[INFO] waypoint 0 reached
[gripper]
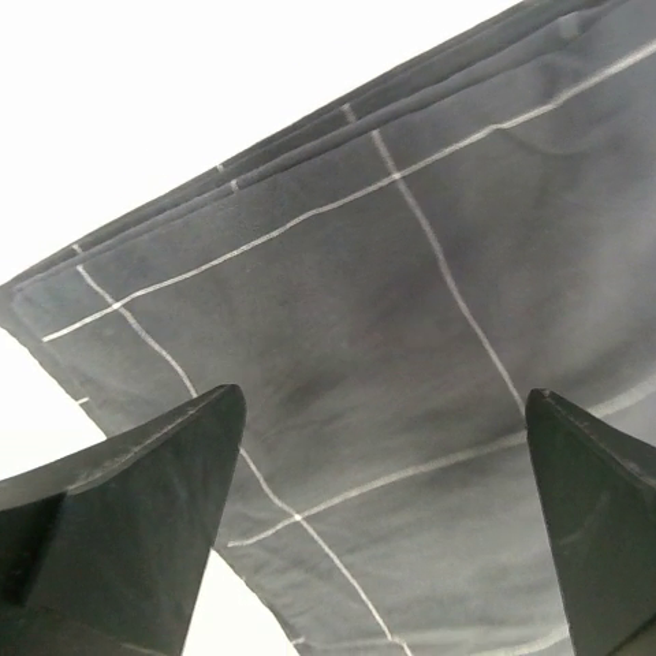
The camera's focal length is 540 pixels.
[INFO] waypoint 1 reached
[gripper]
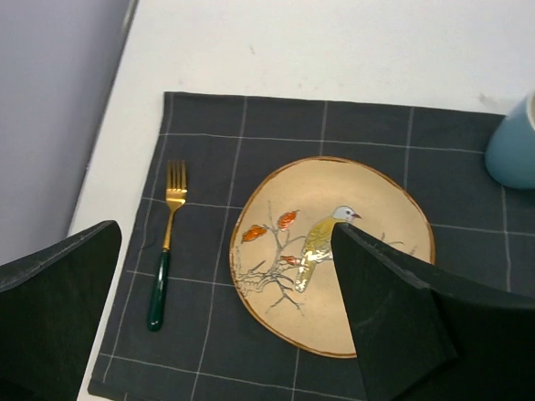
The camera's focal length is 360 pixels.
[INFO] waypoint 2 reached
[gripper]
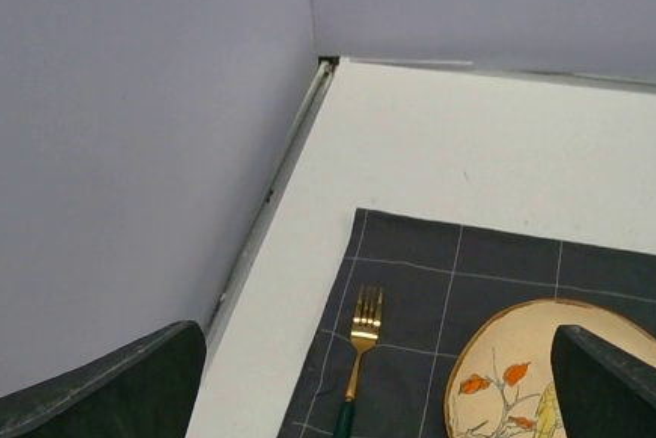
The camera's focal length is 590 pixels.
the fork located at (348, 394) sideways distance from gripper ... Left: 4 cm
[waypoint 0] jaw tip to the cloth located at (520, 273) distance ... 5 cm
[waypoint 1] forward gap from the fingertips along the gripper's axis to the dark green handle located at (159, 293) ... 7 cm
